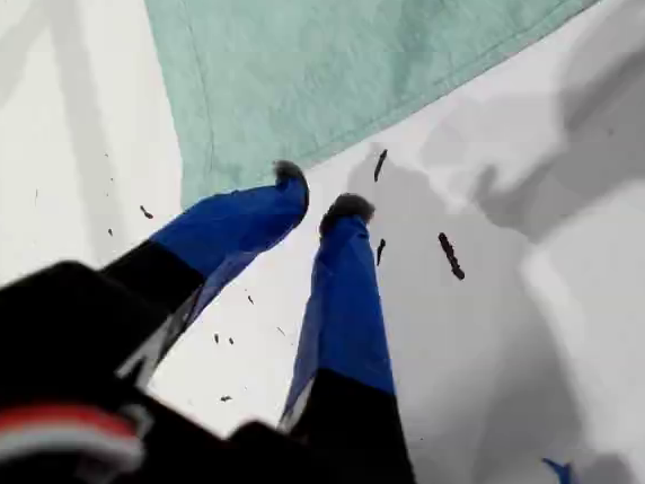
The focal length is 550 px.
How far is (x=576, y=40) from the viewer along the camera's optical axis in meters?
0.13

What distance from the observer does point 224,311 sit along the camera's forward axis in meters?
0.21

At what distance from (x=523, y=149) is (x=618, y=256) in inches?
1.34

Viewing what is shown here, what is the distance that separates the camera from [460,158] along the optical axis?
14.8 centimetres

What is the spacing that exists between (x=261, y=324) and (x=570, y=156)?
11.6 cm

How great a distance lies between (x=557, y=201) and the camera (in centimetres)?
13.7

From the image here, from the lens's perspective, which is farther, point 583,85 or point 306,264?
point 306,264

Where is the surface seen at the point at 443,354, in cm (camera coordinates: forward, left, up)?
(15.9, -3.5, -3.3)

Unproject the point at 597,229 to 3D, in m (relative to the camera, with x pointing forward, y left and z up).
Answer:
(0.133, -0.066, 0.003)

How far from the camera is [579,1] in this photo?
0.13m

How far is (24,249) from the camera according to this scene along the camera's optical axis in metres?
0.28

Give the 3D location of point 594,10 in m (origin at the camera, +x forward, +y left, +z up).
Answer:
(0.126, -0.061, 0.052)

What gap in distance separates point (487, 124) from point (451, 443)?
0.09 m

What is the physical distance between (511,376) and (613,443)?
28 mm

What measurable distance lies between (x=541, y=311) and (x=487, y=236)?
0.93 inches

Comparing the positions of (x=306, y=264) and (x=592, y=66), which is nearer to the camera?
(x=592, y=66)

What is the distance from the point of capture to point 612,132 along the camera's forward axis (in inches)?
5.04

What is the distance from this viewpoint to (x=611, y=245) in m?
0.13

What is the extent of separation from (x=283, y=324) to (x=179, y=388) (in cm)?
6.6

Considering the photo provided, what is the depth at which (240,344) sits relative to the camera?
0.676 feet
